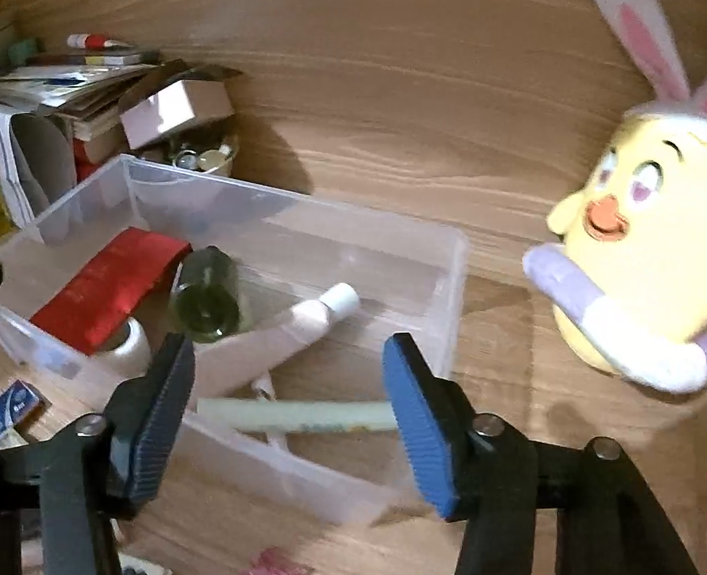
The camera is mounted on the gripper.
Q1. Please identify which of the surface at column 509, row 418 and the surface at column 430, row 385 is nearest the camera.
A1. surface at column 430, row 385

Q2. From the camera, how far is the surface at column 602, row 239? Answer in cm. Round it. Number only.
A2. 22

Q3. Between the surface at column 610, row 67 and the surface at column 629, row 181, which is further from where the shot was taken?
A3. surface at column 610, row 67

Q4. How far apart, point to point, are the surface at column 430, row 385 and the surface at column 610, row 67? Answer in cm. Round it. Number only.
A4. 30

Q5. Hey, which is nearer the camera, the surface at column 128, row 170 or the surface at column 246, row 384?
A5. surface at column 246, row 384

